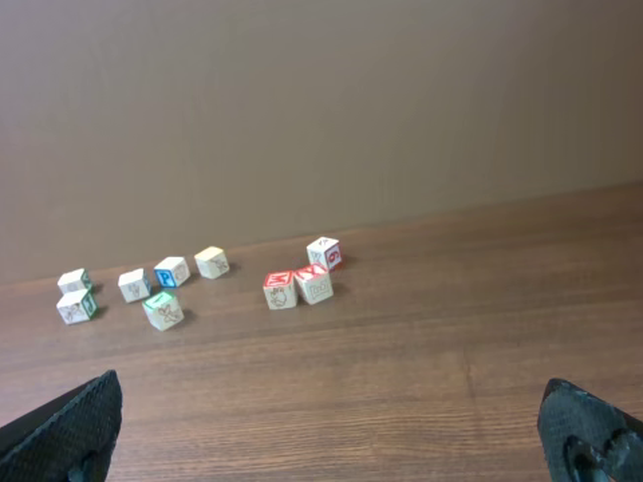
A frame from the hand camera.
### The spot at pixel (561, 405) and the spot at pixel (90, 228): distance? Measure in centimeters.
Just about 69.8 cm.

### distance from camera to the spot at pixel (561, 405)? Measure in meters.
0.085 m, roughly.

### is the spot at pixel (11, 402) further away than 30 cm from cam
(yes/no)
Yes.

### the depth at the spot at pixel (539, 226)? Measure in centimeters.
About 52.1 cm.

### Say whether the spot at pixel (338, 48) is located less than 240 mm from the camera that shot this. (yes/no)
No.

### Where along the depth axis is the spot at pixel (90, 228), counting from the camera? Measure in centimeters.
Somewhere near 65.8 cm.

